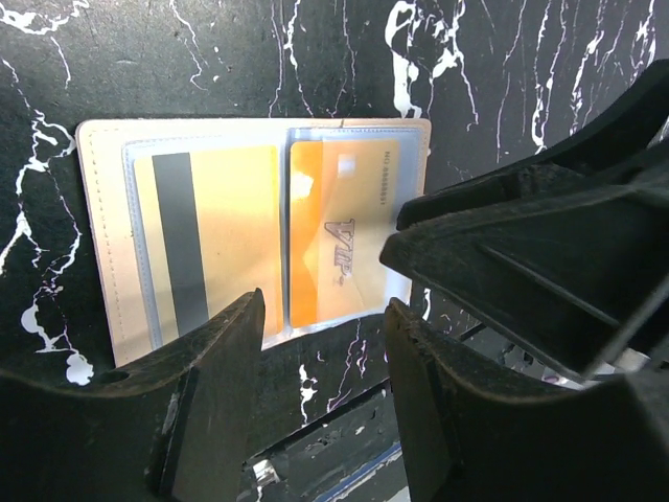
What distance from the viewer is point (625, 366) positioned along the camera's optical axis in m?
0.134

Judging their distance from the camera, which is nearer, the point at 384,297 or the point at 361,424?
the point at 384,297

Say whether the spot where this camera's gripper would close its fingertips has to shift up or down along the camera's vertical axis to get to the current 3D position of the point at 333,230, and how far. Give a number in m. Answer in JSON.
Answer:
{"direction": "up", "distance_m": 0.030}

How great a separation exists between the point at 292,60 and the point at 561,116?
0.233 metres

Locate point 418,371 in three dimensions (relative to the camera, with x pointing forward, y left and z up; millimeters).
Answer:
(93, -21, -27)

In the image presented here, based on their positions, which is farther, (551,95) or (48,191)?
(551,95)

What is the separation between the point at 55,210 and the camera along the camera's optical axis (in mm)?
127

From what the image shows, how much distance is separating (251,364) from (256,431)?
103 millimetres

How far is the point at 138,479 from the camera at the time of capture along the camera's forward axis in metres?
0.060

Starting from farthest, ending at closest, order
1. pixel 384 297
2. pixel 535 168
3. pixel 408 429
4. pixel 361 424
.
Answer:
pixel 361 424 > pixel 384 297 > pixel 535 168 > pixel 408 429

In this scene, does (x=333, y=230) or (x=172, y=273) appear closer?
(x=172, y=273)

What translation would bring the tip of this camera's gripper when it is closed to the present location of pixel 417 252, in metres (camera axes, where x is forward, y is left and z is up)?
(0.004, -0.036, 0.019)

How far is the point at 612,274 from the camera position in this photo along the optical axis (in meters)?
0.128

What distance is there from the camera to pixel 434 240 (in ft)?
0.489

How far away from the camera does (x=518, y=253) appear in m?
0.139

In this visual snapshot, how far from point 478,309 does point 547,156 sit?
0.247 ft

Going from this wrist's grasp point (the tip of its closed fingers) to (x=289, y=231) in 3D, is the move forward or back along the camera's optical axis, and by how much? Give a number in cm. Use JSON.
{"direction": "forward", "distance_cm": 3.0}

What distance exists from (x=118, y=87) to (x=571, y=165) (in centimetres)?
17.2

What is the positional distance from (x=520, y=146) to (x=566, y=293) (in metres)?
0.178

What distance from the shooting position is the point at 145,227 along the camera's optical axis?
0.459 feet

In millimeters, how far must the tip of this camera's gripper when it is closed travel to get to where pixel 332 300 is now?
58

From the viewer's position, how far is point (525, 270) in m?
0.136

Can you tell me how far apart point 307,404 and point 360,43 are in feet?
0.608

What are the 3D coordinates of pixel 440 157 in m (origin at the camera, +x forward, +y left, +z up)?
(0.230, -0.064, 0.054)

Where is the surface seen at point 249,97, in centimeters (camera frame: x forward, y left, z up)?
(15.3, 2.9, 5.8)

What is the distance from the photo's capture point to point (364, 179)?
0.194m

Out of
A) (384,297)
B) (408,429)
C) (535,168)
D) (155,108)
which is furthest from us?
(384,297)
